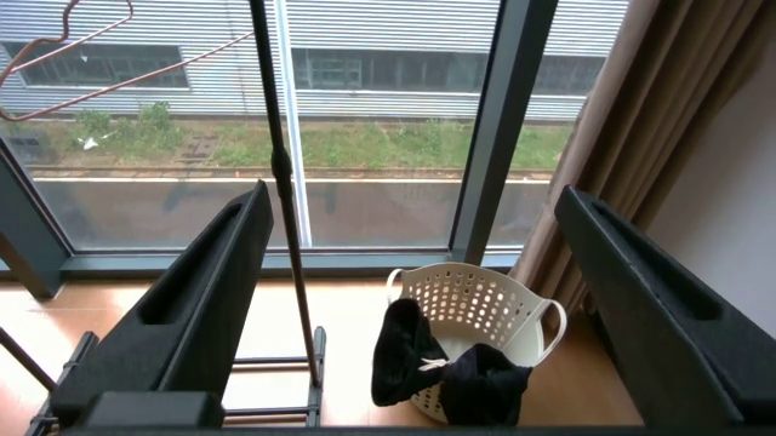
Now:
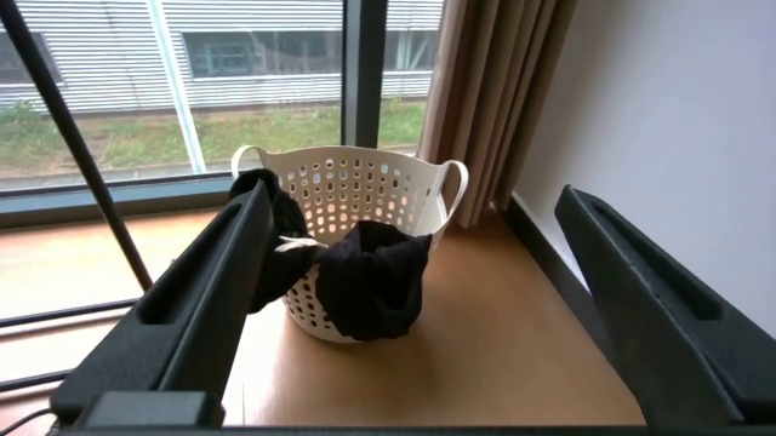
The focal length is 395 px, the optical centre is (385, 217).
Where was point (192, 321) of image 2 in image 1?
on the gripper
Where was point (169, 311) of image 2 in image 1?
on the gripper
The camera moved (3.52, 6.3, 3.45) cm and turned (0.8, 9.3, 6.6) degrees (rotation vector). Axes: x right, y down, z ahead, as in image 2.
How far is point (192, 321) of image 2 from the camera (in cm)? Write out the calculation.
Match in image 1: it moves with the camera, so can't triangulate
Estimated depth ≈ 11.1 cm
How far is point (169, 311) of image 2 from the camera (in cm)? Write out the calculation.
Match in image 1: it moves with the camera, so can't triangulate
Estimated depth ≈ 11.7 cm
